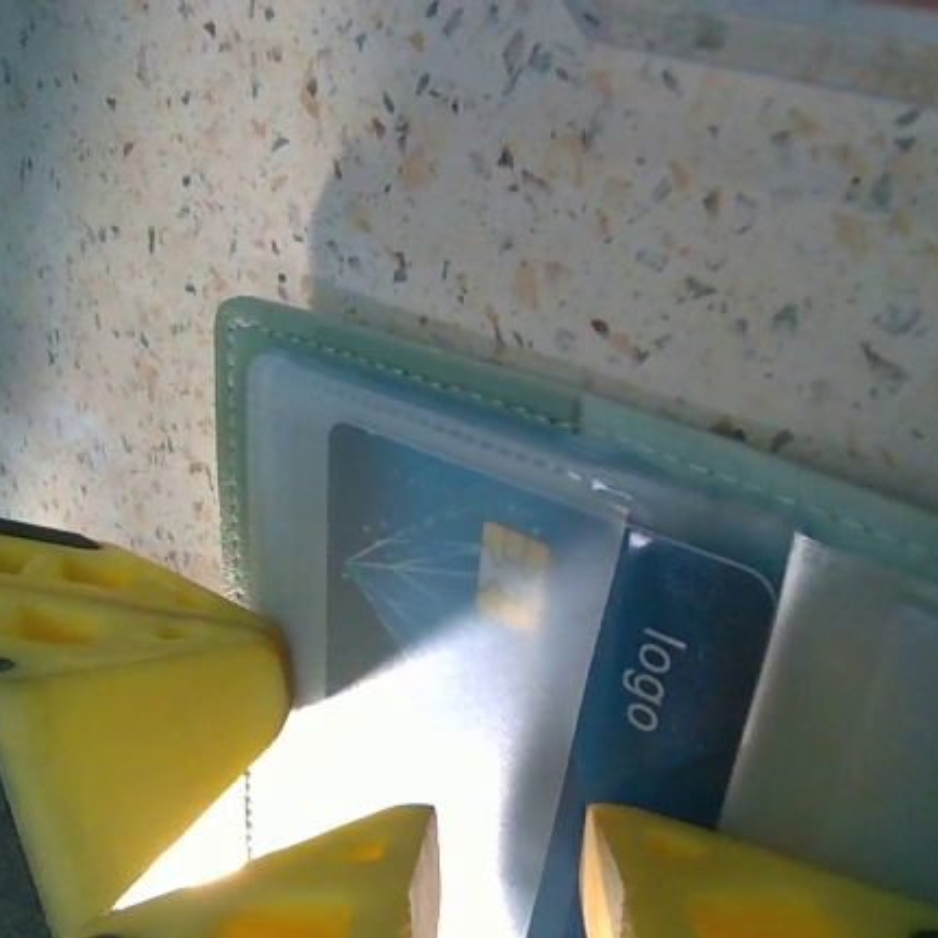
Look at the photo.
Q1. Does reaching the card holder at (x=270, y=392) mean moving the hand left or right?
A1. left

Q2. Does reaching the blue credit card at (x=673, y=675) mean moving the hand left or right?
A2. right

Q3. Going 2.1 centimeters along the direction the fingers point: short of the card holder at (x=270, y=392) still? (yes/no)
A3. Yes.

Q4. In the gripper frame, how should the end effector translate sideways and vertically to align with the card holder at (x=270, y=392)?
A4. 3.1 centimeters to the left, then 4.0 centimeters up.

